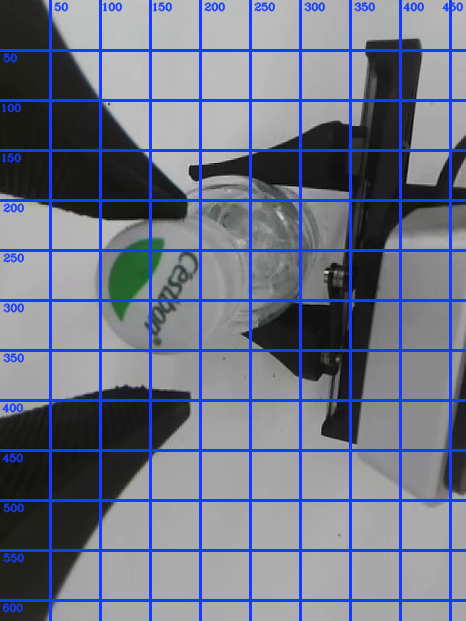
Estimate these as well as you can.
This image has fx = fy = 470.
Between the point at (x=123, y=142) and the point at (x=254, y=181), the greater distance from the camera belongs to the point at (x=254, y=181).
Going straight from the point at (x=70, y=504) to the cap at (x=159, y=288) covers 43 millimetres.
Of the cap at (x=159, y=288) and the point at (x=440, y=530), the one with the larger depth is the point at (x=440, y=530).
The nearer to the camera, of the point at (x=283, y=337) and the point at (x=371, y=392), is the point at (x=371, y=392).
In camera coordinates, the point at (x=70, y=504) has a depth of 71 millimetres.
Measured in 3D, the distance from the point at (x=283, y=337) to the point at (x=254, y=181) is 61 millimetres.
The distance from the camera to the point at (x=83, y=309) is 289 millimetres.
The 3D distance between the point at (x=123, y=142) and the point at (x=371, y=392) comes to 76 millimetres.
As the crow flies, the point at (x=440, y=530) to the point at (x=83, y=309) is 256 millimetres.
